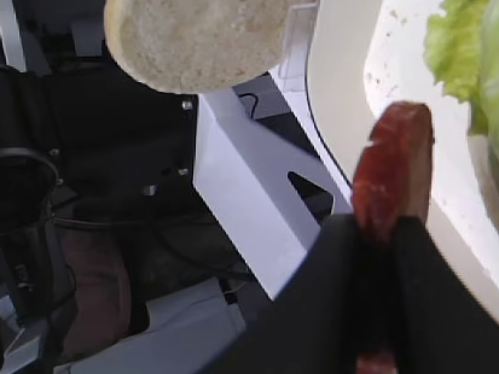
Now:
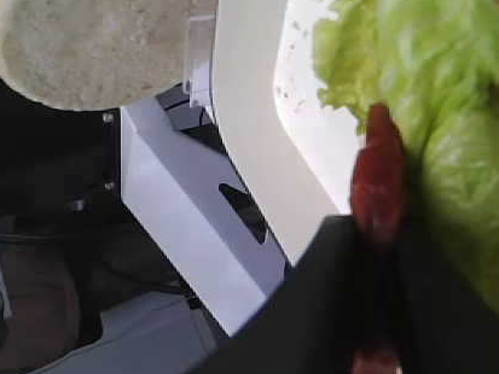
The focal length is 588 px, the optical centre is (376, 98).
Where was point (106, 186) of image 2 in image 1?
[180, 172]
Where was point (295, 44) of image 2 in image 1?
[391, 31]
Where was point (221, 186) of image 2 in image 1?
[290, 174]
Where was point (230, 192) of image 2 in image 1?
[297, 180]
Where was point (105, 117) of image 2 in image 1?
[184, 104]
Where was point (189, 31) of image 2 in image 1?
[289, 19]
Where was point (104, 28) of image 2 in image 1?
[209, 15]
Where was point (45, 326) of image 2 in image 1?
[98, 311]
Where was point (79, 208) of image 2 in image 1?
[151, 193]
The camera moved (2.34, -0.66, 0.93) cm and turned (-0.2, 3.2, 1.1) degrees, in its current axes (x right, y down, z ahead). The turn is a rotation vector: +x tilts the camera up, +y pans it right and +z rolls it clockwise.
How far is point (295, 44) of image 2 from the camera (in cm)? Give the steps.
Match in image 1: (391, 31)
Lens distortion: small
With the camera's turn undone = (391, 31) rotated by (0.2, -3.2, -1.1) degrees = (357, 29)
Parallax in x = 357 - 295 = 62 px
Pixels from centre = 357 - 376 = -19 px
Depth = (focal length * move right - pixels from centre * move ahead) / parallax = (588 * 2.34 - (-19) * 0.93) / 62 = (1375.92 - (-17.67)) / 62 = 1393.59 / 62 = 22.5 cm
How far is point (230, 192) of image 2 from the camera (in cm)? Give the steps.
Match in image 1: (297, 180)
Lens distortion: small
With the camera's turn undone = (297, 180) rotated by (0.2, -3.2, -1.1) degrees = (265, 180)
Parallax in x = 265 - 230 = 35 px
Pixels from centre = 265 - 376 = -111 px
Depth = (focal length * move right - pixels from centre * move ahead) / parallax = (588 * 2.34 - (-111) * 0.93) / 35 = (1375.92 - (-103.23)) / 35 = 1479.15 / 35 = 42.3 cm
